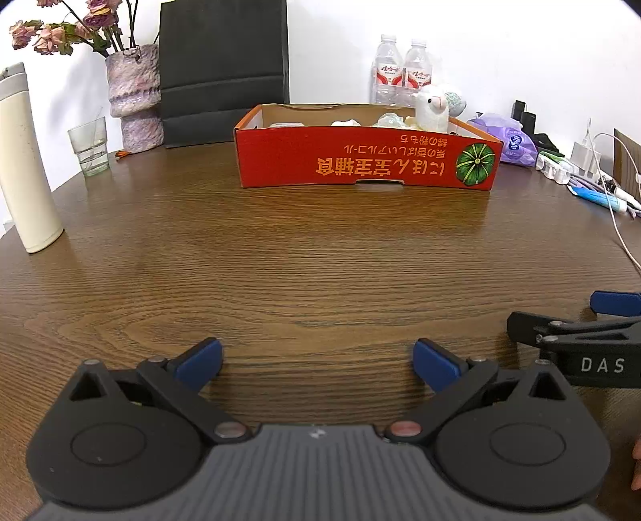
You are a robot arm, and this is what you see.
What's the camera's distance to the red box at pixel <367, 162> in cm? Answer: 31 cm
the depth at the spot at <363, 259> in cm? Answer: 22 cm
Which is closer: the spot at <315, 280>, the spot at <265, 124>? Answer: the spot at <315, 280>
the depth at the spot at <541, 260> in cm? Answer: 22 cm
